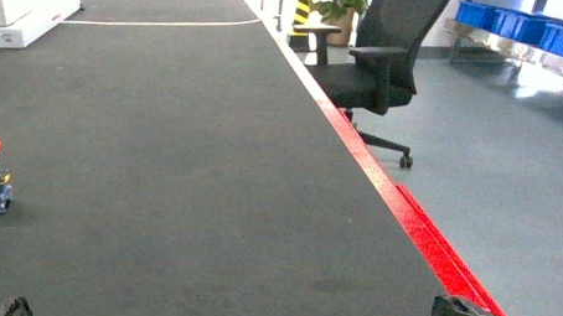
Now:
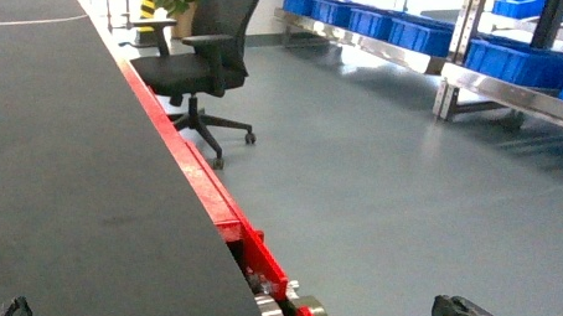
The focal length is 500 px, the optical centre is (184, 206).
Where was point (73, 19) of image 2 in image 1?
[245, 23]
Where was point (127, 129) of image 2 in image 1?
[321, 160]
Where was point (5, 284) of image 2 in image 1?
out of view
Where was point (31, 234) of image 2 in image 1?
[231, 287]
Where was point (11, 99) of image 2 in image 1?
[191, 110]
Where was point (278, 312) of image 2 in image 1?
out of view
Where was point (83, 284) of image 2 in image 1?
out of view
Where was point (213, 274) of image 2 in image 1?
out of view
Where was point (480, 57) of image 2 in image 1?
out of view
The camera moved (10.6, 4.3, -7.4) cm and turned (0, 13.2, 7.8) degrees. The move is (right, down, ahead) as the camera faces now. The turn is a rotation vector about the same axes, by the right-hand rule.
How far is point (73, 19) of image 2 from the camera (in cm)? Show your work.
Match in image 1: (245, 23)
Lens distortion: small
Corrected for the turn = (245, 23) rotated by (0, -13.2, -7.8) degrees = (104, 23)
Disparity in x = 104 - 73 = 31 px
Pixels from centre = 104 - 184 = -80 px
Depth = (focal length · move right - pixels from centre · move ahead) / disparity = (500 · 10.6 - (-80) · (-7.4)) / 31 = (5300 - 592) / 31 = 4708 / 31 = 151.9 cm
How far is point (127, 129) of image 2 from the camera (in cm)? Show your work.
Match in image 1: (321, 160)
Lens distortion: small
Corrected for the turn = (321, 160) rotated by (0, -13.2, -7.8) degrees = (196, 152)
Disparity in x = 196 - 127 = 69 px
Pixels from centre = 196 - 184 = 12 px
Depth = (focal length · move right - pixels from centre · move ahead) / disparity = (500 · 10.6 - 12 · (-7.4)) / 69 = (5300 - (-88.8)) / 69 = 5388.8 / 69 = 78.1 cm
